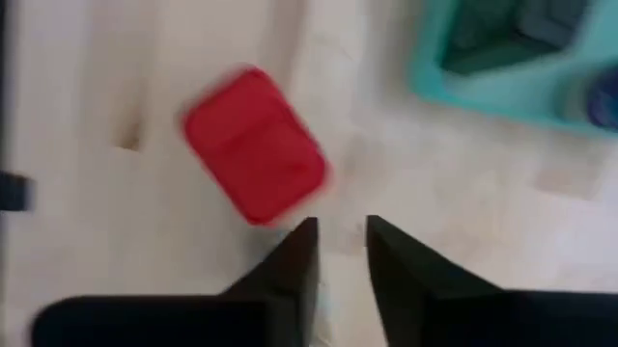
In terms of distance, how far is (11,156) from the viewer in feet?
0.709

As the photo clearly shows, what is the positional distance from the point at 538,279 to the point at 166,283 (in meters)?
0.286

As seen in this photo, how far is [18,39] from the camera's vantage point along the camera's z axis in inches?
7.97

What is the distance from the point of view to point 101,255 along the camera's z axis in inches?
9.09

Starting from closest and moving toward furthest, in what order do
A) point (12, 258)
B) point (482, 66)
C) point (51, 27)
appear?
point (482, 66) < point (51, 27) < point (12, 258)

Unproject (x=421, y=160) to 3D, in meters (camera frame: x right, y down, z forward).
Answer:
(0.078, -0.010, 0.222)

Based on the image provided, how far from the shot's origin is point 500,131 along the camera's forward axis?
219mm

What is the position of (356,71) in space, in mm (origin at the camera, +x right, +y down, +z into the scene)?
(31, -70, 210)

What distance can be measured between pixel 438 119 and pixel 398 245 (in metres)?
0.162

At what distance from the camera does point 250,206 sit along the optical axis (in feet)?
0.462

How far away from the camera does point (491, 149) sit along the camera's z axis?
22.2 cm

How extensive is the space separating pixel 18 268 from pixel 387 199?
0.279 meters

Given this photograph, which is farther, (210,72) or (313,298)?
(210,72)

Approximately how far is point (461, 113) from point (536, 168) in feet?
0.232

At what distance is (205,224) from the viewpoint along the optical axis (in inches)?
8.97

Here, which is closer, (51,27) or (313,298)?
(313,298)

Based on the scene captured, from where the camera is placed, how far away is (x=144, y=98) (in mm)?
211

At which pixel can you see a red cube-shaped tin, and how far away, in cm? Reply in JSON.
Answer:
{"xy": [253, 145], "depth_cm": 13.7}
